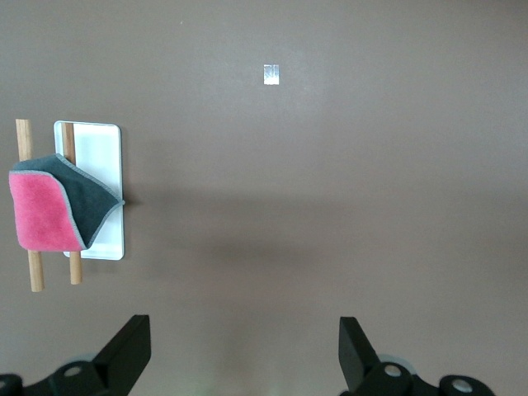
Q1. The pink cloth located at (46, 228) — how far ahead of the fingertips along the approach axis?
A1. Still 27 centimeters.

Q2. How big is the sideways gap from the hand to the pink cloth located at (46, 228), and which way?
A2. Close to 29 centimeters to the left.

